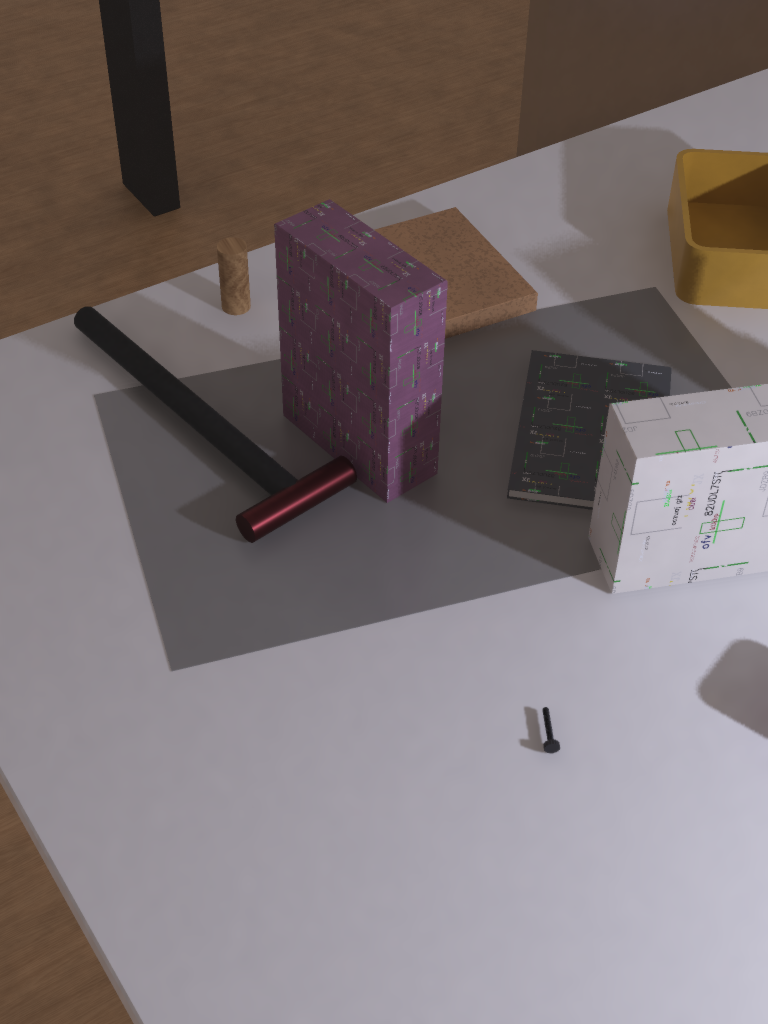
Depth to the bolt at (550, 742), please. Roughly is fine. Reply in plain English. The camera is 1.1 m from the bolt at (550, 742).
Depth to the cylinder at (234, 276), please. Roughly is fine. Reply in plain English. The camera is 1.4 m from the cylinder at (234, 276).
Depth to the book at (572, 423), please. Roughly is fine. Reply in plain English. The camera is 1.3 m from the book at (572, 423).
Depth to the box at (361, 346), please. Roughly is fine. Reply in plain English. The camera is 1.2 m from the box at (361, 346).
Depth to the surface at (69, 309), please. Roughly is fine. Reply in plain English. The camera is 2.6 m from the surface at (69, 309).
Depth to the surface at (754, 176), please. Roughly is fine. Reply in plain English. The camera is 1.6 m from the surface at (754, 176).
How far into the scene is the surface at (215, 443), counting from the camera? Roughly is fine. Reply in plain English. That's 1.3 m.
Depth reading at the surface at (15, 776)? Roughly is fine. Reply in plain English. 1.0 m.
